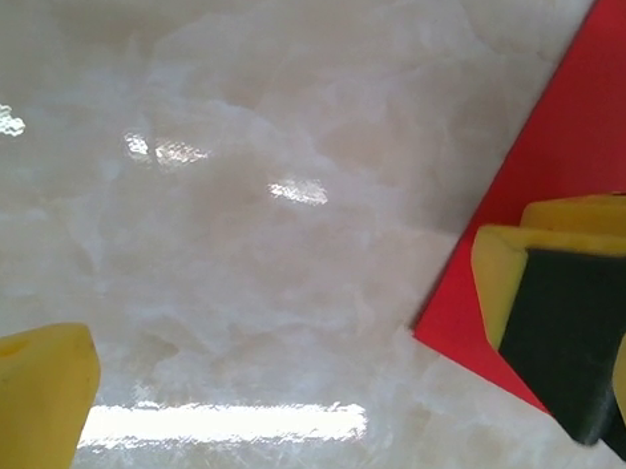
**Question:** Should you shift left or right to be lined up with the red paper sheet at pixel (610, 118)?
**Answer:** right

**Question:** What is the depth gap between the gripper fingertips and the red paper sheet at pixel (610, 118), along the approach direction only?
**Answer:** around 15.5 cm

